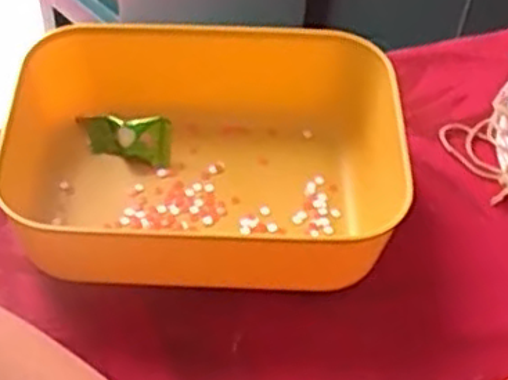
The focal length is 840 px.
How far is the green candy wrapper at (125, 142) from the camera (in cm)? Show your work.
Opposite edges: (86, 139), (171, 141)
Real size ≈ 4.7 cm
Size in pixels = sqrt((171 - 86)^2 + (141 - 139)^2) = 85 px
Depth = focal length * real size / size in pixels = 840 * 4.7 / 85 = 46.4 cm
